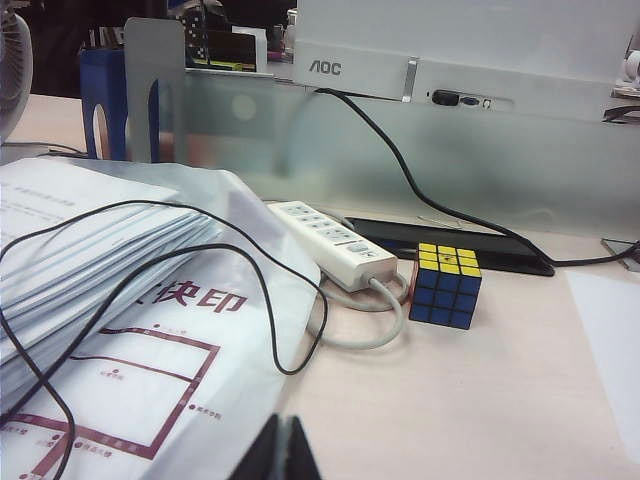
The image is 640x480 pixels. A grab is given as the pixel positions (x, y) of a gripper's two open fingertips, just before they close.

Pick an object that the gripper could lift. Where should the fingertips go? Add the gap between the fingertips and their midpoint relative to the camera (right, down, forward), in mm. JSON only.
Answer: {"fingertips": [[401, 279], [482, 292]], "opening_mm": 79, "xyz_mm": [111, 44, 448]}

